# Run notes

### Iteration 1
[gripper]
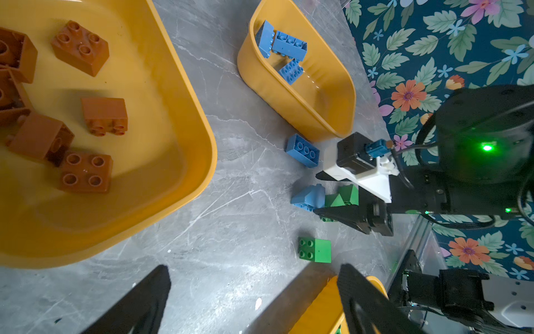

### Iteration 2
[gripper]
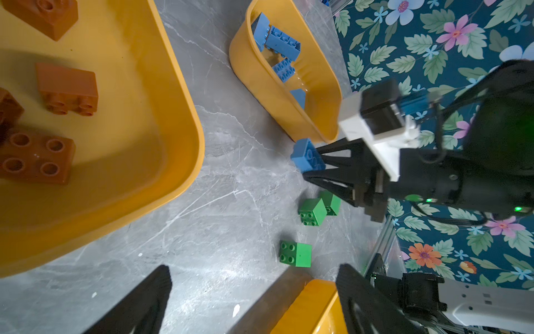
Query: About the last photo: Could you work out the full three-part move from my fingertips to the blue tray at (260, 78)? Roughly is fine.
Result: Head 9 mm to the right, 76 mm up and 232 mm forward.
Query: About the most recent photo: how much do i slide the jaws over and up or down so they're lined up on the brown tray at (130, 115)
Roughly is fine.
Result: 124 mm to the left and 48 mm up, roughly.
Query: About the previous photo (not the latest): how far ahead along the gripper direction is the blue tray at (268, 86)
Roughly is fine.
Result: The blue tray at (268, 86) is 249 mm ahead.
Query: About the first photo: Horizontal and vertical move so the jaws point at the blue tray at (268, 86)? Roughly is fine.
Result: Roughly 22 mm to the right and 64 mm up.
